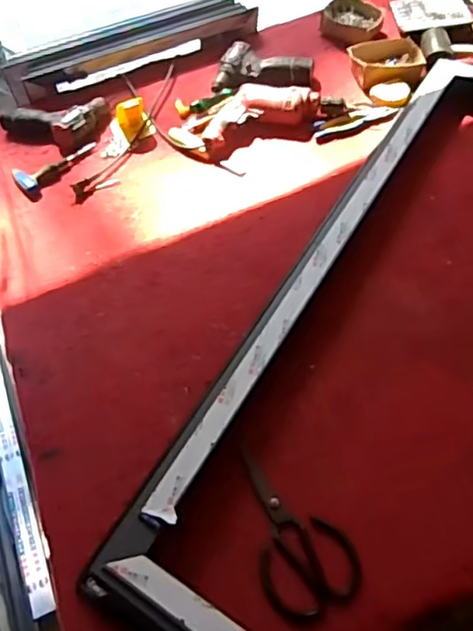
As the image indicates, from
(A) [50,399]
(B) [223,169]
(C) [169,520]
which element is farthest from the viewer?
(B) [223,169]

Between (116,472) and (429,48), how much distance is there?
1132 millimetres

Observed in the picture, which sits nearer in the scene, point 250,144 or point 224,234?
point 224,234

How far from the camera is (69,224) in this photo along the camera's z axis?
112.2 centimetres

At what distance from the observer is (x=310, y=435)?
85.0cm

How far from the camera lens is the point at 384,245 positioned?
1022 mm

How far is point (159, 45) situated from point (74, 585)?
3.760 ft

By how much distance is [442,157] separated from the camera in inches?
44.80

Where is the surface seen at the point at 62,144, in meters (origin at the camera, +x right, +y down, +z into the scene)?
(-0.372, -0.366, 1.225)

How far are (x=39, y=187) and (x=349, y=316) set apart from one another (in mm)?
672

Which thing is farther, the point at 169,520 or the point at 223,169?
the point at 223,169

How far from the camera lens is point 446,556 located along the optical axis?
76.6 centimetres

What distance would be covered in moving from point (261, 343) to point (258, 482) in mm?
188

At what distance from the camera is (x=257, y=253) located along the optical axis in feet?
3.443

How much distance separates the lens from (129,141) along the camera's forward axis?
1235mm

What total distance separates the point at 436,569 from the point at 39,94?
1.234m

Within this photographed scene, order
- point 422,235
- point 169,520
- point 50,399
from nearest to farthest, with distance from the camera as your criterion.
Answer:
point 169,520
point 50,399
point 422,235

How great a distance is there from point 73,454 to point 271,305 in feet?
1.181

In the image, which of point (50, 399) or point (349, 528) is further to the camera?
point (50, 399)

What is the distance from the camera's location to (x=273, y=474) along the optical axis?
830 millimetres

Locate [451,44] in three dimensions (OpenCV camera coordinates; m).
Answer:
(0.491, -0.621, 1.344)

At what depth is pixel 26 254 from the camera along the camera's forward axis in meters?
1.086

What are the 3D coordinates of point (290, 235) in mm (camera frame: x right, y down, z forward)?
(95, -146, 1069)
